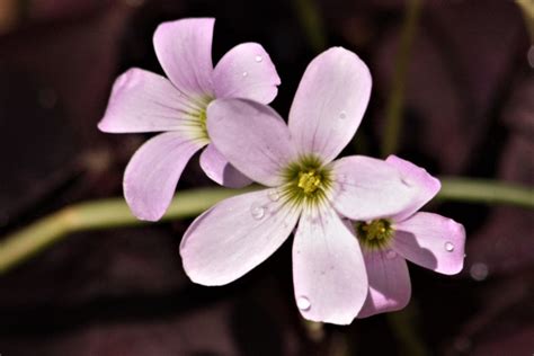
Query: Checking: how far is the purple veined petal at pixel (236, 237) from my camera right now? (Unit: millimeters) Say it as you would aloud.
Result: one hundred seventeen millimetres
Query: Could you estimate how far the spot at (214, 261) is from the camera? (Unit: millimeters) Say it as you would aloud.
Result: one hundred sixteen millimetres
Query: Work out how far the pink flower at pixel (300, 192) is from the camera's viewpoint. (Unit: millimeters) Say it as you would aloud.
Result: one hundred twenty-four millimetres
